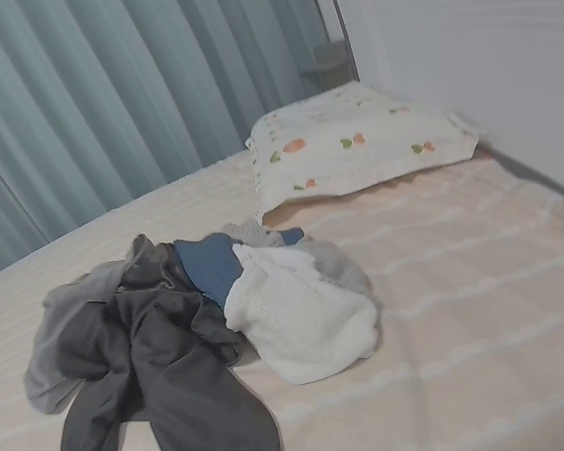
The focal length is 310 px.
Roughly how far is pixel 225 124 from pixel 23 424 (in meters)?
1.35

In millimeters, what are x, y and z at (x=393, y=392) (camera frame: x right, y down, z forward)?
(105, 141, 246)

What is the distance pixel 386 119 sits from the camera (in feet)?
1.99

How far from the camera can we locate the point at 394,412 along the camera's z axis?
22.8 centimetres

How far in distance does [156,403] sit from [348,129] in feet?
1.85

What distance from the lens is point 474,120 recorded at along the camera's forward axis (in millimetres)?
564

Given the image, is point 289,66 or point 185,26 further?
point 289,66

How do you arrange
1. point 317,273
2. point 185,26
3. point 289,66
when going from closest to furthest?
point 317,273 → point 185,26 → point 289,66

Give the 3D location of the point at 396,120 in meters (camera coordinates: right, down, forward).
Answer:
(0.219, -0.204, 0.599)

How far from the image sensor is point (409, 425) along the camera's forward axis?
21.4 centimetres

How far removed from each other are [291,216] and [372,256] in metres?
0.18

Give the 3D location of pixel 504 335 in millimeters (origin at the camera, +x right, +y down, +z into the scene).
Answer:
(221, 92, 262)

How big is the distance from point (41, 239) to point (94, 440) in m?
1.69

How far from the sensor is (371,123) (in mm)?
606

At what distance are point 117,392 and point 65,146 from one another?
1.45 meters

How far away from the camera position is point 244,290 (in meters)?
0.28

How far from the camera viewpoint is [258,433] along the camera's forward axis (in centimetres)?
22.8

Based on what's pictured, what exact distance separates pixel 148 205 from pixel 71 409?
80.0 cm

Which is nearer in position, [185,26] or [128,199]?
[185,26]

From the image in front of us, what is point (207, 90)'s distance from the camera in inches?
52.78

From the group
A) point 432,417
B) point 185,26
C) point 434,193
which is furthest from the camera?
point 185,26

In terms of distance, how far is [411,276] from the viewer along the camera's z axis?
368 mm

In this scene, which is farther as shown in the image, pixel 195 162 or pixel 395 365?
pixel 195 162
